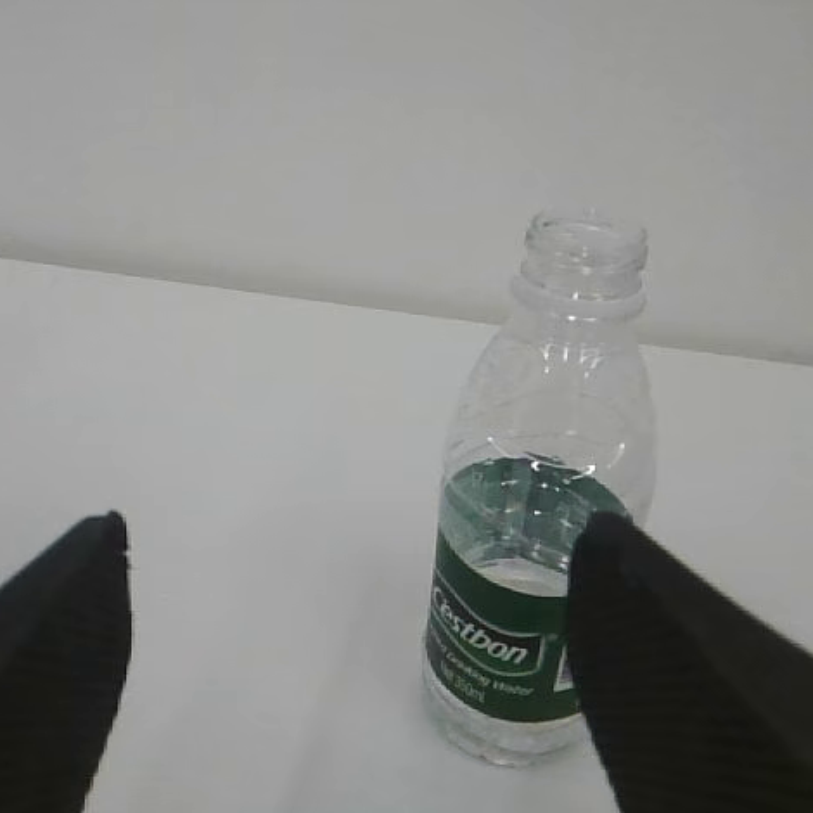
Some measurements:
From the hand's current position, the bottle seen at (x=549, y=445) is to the right.
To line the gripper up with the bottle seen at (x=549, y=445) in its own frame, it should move 2.1 in right and 1.4 in down.
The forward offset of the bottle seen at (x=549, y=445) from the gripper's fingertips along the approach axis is 3.5 in.
